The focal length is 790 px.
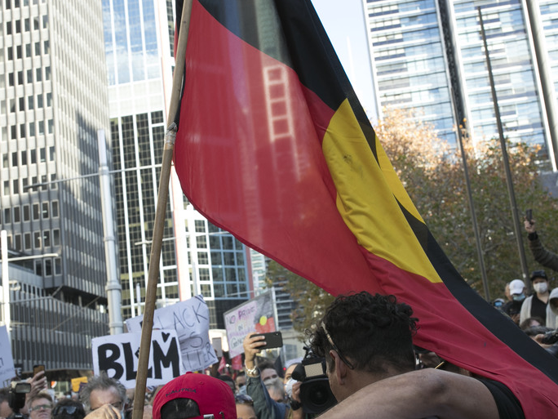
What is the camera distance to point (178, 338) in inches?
352

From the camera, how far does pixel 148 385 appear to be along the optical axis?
933cm

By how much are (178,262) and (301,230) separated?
3013 centimetres

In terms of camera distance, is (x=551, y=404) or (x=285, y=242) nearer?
(x=551, y=404)

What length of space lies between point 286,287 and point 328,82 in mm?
33569

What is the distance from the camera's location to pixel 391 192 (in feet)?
13.6

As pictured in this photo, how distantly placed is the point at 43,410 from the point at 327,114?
14.7ft

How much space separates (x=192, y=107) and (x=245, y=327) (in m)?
10.1

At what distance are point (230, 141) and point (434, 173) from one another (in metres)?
32.4

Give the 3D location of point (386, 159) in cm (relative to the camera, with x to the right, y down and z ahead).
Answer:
(59, -27, 440)

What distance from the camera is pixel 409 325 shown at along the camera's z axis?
254cm

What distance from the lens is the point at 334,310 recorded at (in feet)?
8.39

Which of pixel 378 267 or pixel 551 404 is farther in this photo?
pixel 378 267

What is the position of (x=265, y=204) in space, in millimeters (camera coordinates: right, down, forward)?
(-75, -27, 4369)

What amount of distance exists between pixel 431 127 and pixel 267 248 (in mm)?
39736

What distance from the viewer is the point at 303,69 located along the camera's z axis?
15.2ft

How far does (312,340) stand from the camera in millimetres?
2715

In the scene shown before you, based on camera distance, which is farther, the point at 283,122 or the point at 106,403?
the point at 106,403

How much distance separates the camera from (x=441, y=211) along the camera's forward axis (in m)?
34.7

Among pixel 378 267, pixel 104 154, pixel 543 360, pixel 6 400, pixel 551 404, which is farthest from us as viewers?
pixel 104 154

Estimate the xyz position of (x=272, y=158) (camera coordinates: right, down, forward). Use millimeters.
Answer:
(-40, -285, 4489)

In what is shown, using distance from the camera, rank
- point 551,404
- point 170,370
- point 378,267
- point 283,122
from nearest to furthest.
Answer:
point 551,404 < point 378,267 < point 283,122 < point 170,370

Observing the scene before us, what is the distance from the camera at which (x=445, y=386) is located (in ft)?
7.30
